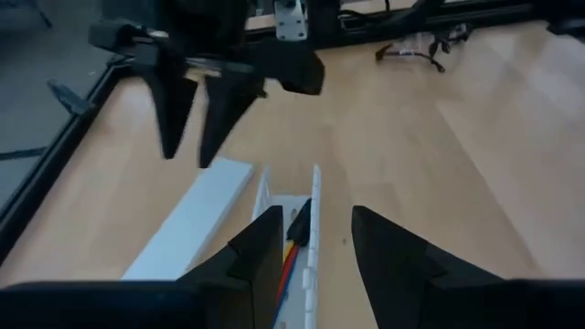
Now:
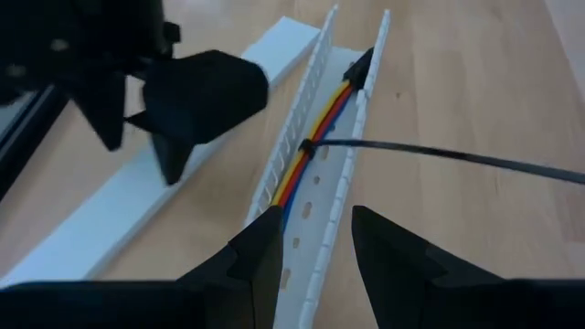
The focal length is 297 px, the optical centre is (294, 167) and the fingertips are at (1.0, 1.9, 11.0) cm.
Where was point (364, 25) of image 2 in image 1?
[298, 167]
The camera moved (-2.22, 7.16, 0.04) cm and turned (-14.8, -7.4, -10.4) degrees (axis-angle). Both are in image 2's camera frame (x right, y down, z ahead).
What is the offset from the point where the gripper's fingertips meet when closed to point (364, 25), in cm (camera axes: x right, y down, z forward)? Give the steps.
Match in image 1: (298, 167)
Lens distortion: small
With the camera's turn undone = (298, 167) rotated by (14.8, 7.4, 10.4) degrees = (345, 93)
Parallax in y = 93 - 25 = 68 px
Pixels from centre = 93 - 167 = -74 px
Depth = (focal length * move down - pixels from centre * move ahead) / parallax = (297 * 7.16 - (-74) * 0.04) / 68 = (2126.52 - (-2.96)) / 68 = 2129.48 / 68 = 31.3 cm
Right of the camera = (x - centre x) * depth / focal length = (364 - 294) * 31.3 / 297 = 7.4 cm
Down from the camera = (y - centre y) * depth / focal length = (25 - 167) * 31.3 / 297 = -15.0 cm
Offset = (right, down, depth) - fingertips = (7.4, -15.0, 31.3) - (1.0, 1.9, 11.0) = (6.4, -16.9, 20.3) cm
Between the fingers? no
